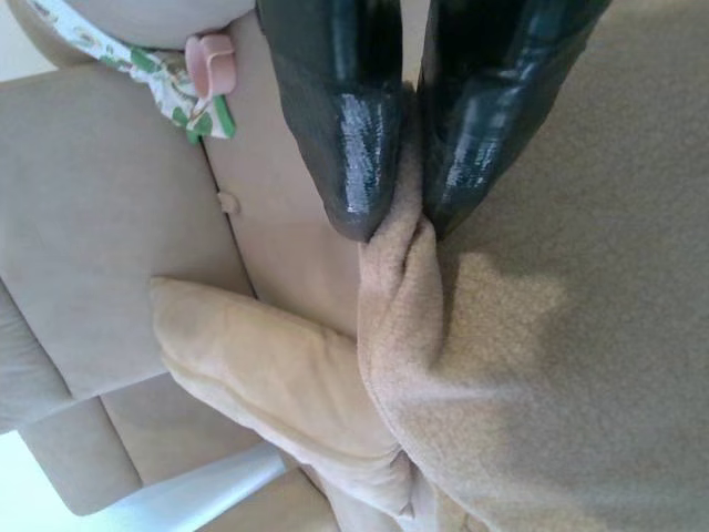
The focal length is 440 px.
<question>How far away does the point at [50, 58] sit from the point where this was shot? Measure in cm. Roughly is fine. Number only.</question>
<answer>78</answer>
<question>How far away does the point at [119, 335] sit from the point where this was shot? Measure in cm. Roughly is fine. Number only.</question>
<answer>87</answer>
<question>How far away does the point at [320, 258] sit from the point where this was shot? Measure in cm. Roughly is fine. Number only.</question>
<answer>59</answer>
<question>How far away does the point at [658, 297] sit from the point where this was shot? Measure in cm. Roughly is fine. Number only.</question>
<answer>9</answer>
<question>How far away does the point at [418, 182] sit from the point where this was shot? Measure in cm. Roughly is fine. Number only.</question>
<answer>8</answer>
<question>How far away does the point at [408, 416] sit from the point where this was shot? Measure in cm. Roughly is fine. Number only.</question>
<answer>9</answer>
